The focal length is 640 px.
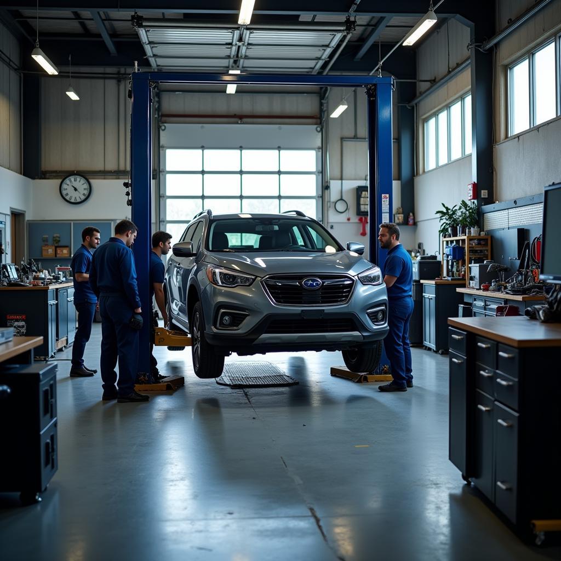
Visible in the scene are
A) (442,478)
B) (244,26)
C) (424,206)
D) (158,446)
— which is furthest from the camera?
(424,206)

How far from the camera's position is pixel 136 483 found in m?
3.78

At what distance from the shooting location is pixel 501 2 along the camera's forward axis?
11312mm

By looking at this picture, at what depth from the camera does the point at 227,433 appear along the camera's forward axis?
4.96m

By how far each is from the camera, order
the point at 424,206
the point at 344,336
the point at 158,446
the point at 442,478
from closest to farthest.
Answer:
the point at 442,478
the point at 158,446
the point at 344,336
the point at 424,206

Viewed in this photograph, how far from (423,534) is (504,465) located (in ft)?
1.68

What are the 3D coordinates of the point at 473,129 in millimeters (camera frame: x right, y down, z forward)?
(3544, -2777, 11805)

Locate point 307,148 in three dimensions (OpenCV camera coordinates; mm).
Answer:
(725, -3598, 17516)

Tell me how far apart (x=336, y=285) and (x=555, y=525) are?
315 cm

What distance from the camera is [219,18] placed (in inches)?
489

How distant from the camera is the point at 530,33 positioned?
10430mm

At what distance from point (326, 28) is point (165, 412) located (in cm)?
934

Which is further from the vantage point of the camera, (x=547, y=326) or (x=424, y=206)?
(x=424, y=206)

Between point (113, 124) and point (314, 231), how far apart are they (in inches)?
464

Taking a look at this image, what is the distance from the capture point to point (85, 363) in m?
8.80

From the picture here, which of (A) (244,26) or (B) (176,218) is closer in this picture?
(A) (244,26)

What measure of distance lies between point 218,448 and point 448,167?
11647 mm

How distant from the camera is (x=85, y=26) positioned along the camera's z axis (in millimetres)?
15305

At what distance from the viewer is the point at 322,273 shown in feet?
18.7

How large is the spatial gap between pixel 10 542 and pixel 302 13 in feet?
34.7

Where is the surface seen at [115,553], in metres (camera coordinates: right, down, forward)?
(-0.73, 1.20, 2.82)

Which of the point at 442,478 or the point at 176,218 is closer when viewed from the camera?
the point at 442,478

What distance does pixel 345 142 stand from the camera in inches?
687
